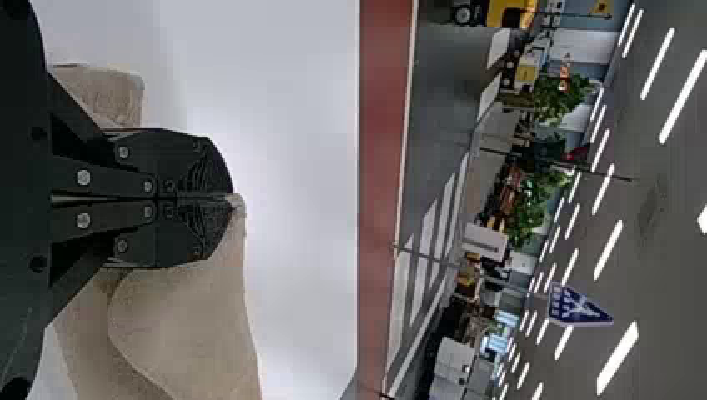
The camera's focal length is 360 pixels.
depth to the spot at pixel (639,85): 7.5 m
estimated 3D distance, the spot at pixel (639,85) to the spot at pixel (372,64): 8.0 m
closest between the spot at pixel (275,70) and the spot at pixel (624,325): the spot at pixel (275,70)
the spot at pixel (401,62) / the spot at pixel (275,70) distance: 2.6 m
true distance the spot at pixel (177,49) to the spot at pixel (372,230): 2.9 m
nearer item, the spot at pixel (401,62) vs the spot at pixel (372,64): the spot at pixel (372,64)
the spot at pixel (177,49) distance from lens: 0.3 m
